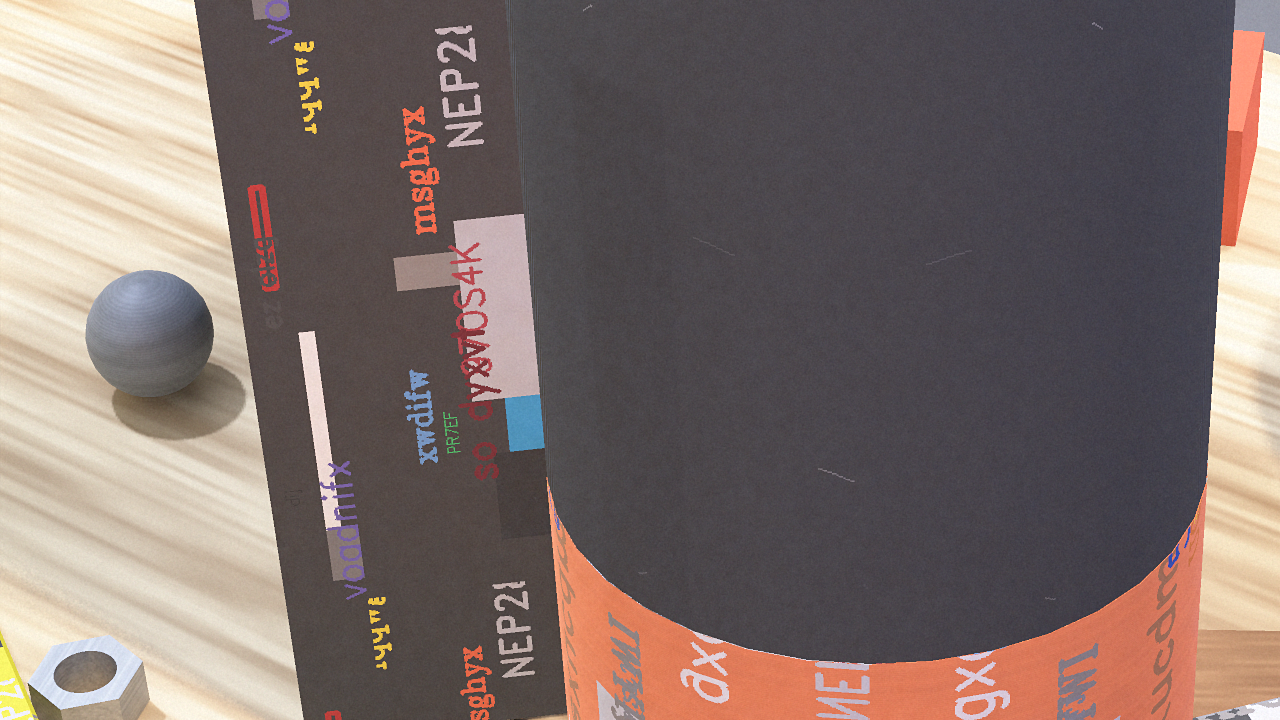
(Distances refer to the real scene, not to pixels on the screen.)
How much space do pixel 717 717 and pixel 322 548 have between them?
0.640ft

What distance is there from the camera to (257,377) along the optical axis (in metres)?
0.577

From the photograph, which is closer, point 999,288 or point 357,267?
point 999,288

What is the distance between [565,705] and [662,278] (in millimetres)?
260

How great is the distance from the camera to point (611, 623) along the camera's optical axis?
0.425m

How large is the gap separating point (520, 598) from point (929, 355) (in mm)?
246

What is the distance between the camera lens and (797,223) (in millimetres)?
368

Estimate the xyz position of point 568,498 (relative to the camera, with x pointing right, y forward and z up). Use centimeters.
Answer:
(-0.9, 42.4, -1.8)

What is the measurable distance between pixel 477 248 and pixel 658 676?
0.160 meters

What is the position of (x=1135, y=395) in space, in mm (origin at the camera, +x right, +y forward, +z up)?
(59, 395, -4)

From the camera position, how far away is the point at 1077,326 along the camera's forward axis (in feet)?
1.254

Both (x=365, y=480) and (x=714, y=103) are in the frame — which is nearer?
(x=714, y=103)

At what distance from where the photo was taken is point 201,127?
81.2 cm

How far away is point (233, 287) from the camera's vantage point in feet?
2.477

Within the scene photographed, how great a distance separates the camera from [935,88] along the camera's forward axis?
35.9 centimetres

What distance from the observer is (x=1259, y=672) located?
630 millimetres
